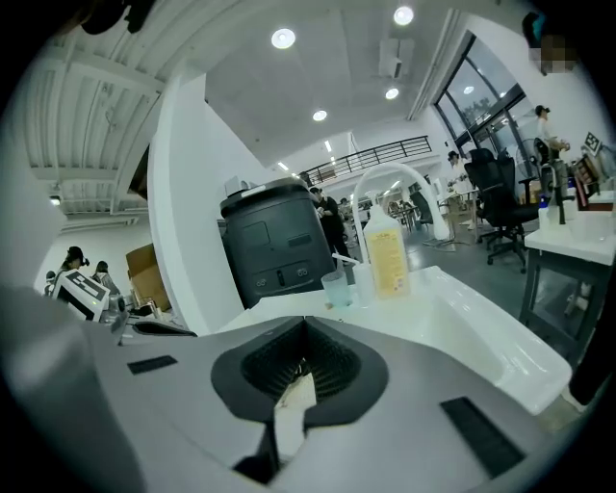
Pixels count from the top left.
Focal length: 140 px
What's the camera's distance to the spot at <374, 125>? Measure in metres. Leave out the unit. 4.32
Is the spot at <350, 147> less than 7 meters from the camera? yes
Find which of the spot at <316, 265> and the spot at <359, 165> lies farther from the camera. spot at <359, 165>
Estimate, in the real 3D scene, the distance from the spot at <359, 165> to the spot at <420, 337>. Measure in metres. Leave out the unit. 5.88
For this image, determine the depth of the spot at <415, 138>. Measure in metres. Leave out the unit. 3.88
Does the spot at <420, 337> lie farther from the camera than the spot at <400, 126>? no
